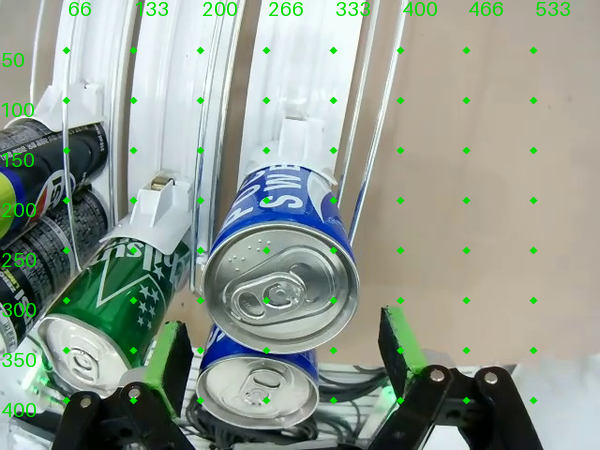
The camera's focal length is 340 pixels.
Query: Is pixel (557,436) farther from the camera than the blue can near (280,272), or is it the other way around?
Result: pixel (557,436)
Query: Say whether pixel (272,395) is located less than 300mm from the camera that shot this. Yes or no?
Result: yes
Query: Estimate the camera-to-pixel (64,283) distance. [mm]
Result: 175mm
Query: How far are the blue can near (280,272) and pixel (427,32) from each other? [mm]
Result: 195mm
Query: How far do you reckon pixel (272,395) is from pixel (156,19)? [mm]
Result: 228mm
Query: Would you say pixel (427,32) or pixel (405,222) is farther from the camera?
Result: pixel (405,222)
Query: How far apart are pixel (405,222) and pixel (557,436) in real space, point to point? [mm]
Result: 1507mm
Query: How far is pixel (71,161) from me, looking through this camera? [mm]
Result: 164mm
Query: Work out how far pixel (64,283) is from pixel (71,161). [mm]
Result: 75mm
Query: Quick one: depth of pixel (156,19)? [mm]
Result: 178mm
